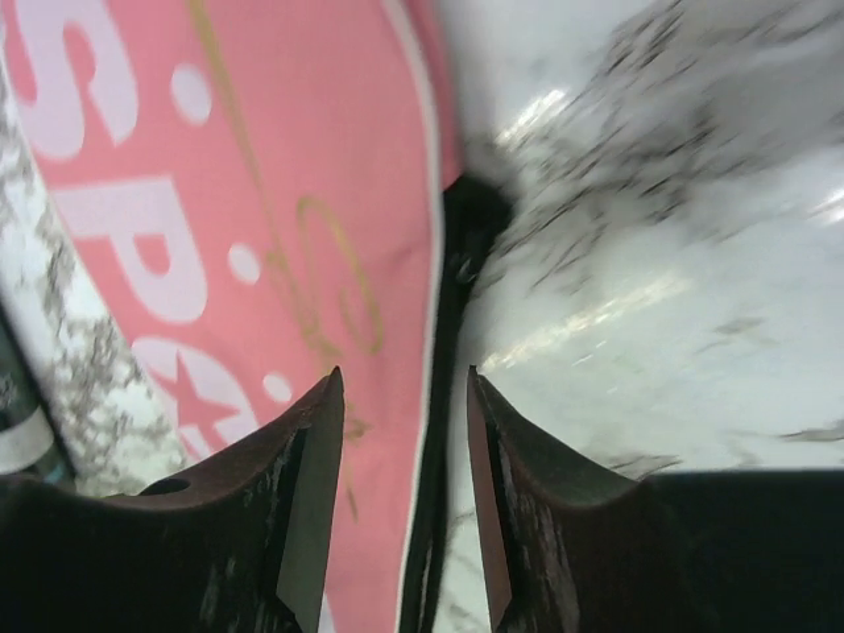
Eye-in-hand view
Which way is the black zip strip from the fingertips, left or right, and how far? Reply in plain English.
Best guess: 2.5cm to the right.
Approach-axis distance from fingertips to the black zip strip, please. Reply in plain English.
That'd be 7.0cm.
